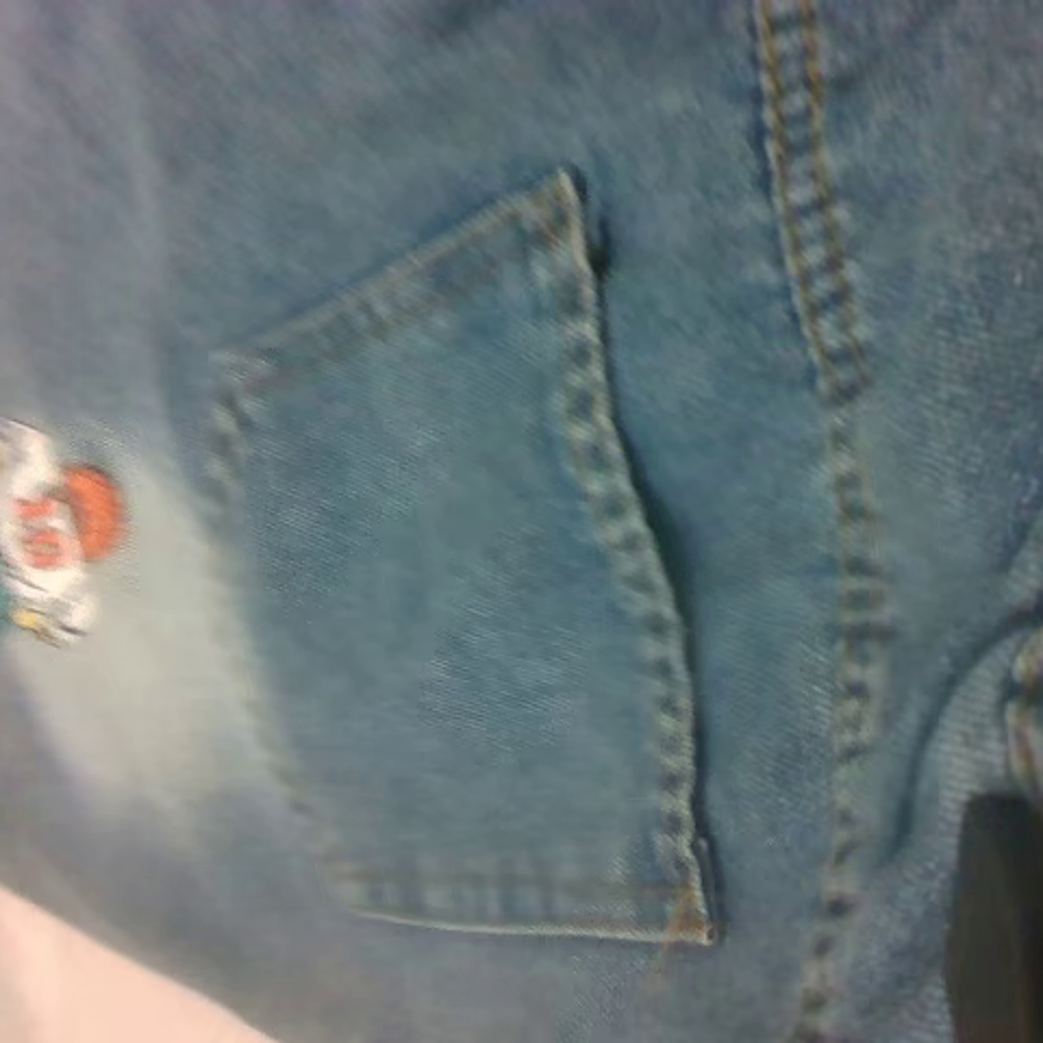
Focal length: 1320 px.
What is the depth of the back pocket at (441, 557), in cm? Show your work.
Real span ≈ 12.7 cm
Edge pixels: (373, 275), (532, 934)
Span in pixels = √((532 - 373)² + (934 - 275)²) = 678 px
Depth = focal length × real span / span in pixels = 1320 × 12.7 / 678 = 24.7 cm
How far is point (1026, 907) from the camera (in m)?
0.10
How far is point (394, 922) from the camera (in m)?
0.28
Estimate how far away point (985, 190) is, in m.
0.16
